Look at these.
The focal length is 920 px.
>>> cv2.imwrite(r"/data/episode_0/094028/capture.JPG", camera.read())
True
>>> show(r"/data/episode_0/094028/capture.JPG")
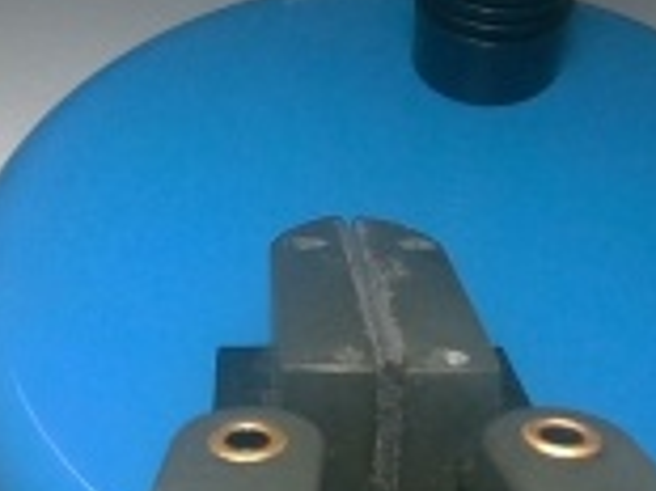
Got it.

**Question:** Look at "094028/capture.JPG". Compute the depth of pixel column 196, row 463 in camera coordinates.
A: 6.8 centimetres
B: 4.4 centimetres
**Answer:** A

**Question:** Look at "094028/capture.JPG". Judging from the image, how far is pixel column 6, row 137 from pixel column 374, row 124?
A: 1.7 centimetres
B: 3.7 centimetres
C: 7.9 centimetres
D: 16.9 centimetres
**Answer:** C

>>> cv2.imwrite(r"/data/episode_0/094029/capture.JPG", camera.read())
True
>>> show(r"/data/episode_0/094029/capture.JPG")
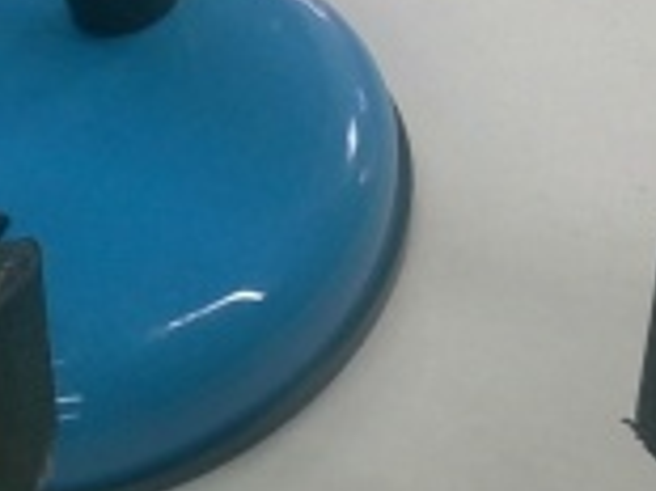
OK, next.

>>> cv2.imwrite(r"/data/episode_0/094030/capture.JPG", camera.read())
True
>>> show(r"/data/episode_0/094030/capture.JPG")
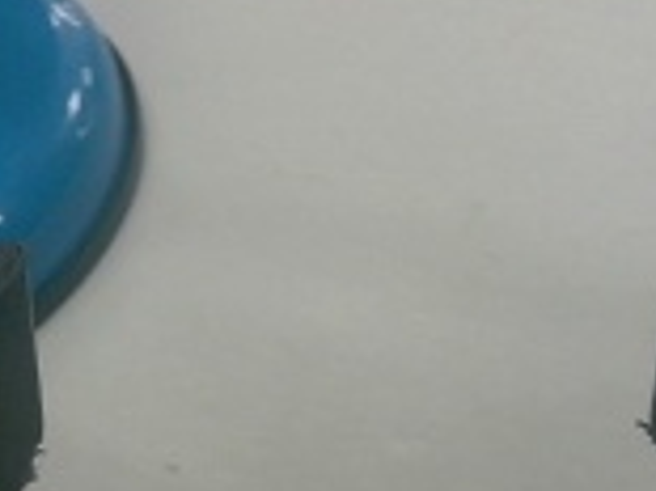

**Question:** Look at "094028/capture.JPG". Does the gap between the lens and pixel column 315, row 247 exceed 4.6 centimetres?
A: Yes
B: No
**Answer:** A

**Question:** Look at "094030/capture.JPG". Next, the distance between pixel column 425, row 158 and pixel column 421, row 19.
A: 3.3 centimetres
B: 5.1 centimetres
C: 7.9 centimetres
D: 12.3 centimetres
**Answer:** B

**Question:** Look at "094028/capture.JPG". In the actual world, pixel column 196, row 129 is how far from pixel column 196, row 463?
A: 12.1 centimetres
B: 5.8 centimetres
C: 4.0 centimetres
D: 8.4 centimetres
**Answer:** D

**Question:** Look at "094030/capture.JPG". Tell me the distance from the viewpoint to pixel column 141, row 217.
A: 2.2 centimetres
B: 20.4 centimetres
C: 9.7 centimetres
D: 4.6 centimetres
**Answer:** B

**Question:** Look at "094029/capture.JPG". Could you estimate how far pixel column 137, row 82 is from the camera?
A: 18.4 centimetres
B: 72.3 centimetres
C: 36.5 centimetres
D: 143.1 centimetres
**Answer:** A

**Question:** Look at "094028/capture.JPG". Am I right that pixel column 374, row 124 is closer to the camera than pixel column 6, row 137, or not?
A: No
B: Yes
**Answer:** B

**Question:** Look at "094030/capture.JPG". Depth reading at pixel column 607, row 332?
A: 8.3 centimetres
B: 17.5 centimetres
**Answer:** B

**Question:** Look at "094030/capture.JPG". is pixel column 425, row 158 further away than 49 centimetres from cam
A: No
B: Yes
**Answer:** A

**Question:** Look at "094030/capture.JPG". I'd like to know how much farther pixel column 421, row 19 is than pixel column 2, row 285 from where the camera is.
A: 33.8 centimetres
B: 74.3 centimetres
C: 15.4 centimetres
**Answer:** C

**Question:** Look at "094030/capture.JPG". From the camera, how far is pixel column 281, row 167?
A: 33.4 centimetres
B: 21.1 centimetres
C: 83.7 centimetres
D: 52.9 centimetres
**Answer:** B

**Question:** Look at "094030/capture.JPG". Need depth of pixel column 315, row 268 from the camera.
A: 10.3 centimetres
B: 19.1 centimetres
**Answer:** B

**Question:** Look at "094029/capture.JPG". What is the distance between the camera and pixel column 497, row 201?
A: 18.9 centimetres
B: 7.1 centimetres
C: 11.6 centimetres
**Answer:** A

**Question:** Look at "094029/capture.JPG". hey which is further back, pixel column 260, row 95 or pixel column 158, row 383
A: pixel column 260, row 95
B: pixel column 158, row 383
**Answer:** A

